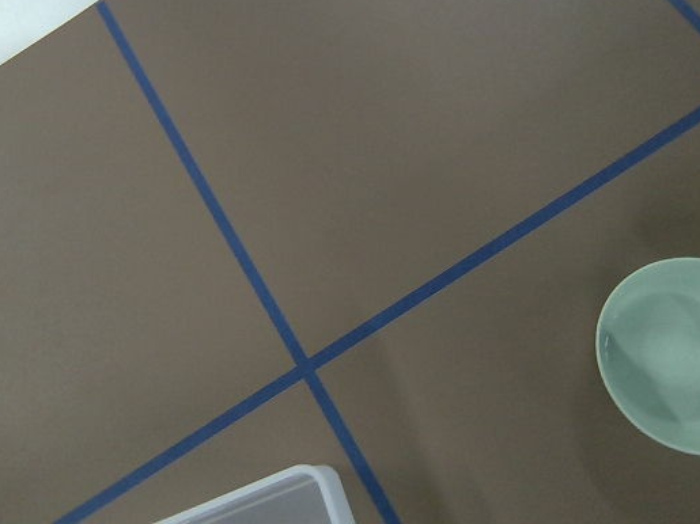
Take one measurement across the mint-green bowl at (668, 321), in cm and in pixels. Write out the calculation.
Real size ~ 11.7 cm
Edges: (666, 261), (666, 444)
Size in the image = 444 - 261 = 183 px
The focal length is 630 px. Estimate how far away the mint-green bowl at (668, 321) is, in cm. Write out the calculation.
Depth = focal length * real size / size in the image = 630 * 11.7 / 183 = 40.3 cm
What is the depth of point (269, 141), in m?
0.529
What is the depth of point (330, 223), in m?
0.499
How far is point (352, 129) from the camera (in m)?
0.518
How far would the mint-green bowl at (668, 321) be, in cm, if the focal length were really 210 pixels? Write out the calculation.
Depth = focal length * real size / size in the image = 210 * 11.7 / 183 = 13.4 cm
